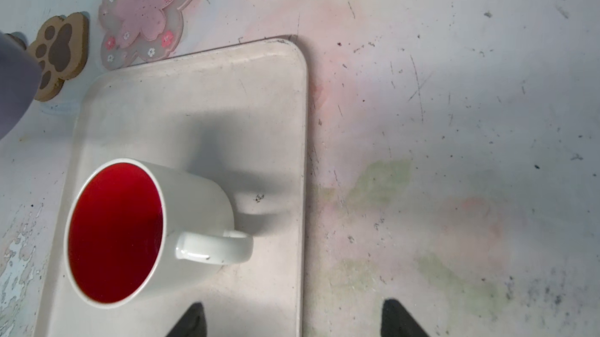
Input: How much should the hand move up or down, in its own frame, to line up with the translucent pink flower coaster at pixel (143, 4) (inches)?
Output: Shift 3.1 in up.
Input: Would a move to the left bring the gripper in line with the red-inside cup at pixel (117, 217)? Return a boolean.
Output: true
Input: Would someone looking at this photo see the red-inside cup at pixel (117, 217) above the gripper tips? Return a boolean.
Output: True.
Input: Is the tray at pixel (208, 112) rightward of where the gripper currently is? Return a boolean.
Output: false
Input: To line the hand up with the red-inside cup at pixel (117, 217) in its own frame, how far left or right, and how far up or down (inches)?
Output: The gripper should go 5.0 in to the left and 2.0 in down.
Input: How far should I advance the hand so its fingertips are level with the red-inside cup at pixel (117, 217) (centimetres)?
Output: I'd say 11.0 cm.
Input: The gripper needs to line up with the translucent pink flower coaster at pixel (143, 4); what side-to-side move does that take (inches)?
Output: That's 6.8 in to the left.
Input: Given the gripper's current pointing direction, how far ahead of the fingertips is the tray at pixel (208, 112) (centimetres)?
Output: 20.0 cm along the approach axis.
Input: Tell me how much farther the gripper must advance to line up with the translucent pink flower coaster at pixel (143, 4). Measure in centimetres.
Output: It's 32.6 cm.
